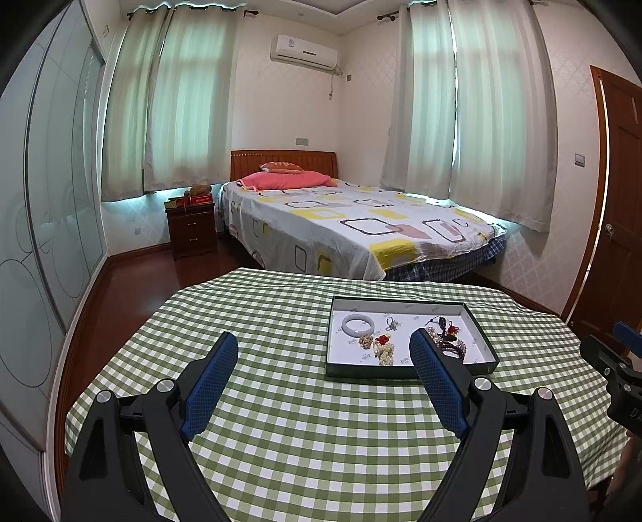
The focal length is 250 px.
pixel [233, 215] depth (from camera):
1.922 metres
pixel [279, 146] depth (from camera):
2.550 metres
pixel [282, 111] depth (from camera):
2.391 metres
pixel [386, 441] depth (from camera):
0.272 metres
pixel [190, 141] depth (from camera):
1.906 metres
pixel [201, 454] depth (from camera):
0.226 metres
